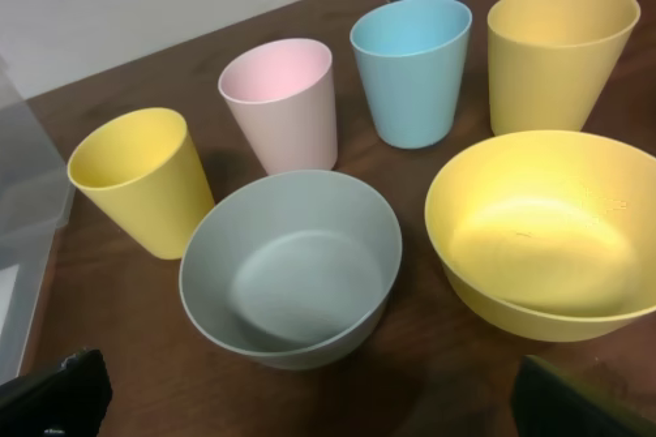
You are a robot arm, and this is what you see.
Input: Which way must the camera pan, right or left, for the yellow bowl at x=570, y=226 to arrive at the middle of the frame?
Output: right
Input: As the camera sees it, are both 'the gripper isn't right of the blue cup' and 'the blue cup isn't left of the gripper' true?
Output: yes
